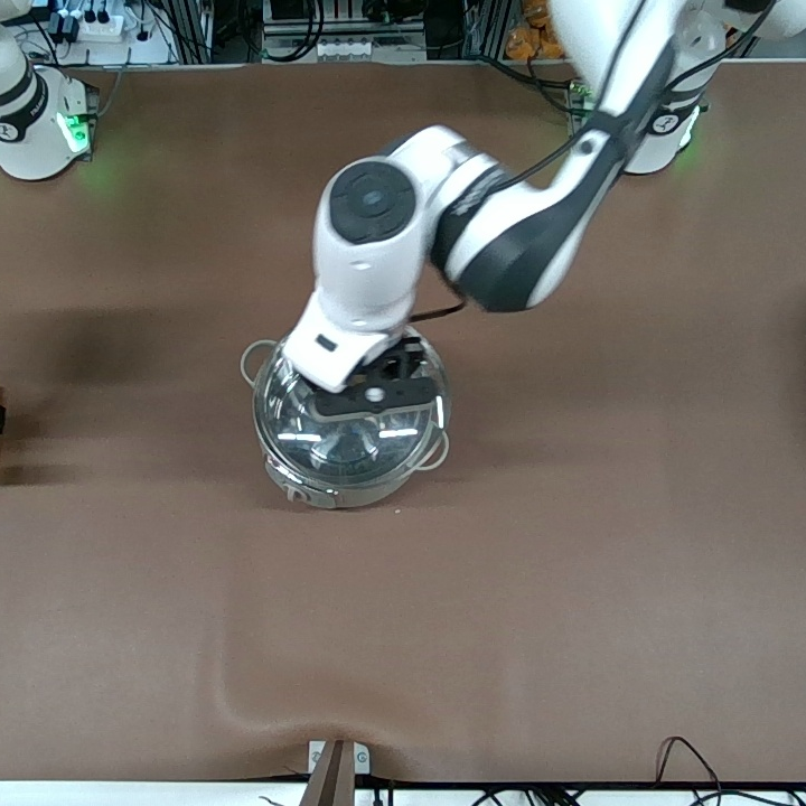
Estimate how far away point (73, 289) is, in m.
1.205
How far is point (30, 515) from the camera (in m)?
1.077
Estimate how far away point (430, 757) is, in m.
0.941
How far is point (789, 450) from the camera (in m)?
1.085
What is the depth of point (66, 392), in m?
1.143
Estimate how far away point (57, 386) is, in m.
1.153
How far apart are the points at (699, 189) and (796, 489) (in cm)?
51.5
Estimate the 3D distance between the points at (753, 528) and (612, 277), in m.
0.434
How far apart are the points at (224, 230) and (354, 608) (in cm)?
65.0
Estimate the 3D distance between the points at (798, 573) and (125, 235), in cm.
113.7
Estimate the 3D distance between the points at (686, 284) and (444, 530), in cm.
56.7
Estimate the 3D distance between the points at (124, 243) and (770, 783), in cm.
120.6
